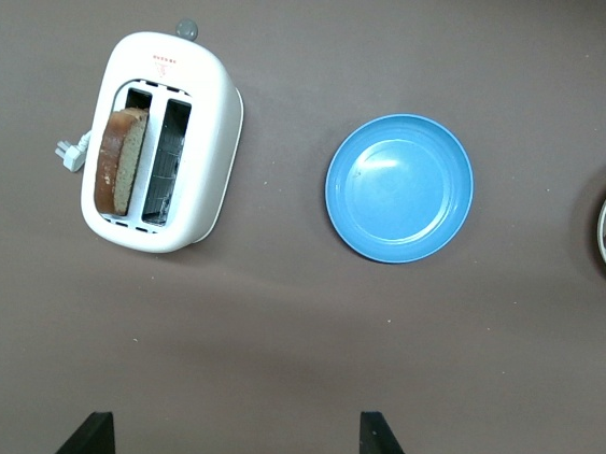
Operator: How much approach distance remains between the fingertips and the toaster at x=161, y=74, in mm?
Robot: About 268 mm
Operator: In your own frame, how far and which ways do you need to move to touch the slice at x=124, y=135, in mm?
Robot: 119 mm left, 160 mm up, 231 mm forward
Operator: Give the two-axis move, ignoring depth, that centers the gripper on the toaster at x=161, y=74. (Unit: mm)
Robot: 92 mm left, 226 mm up
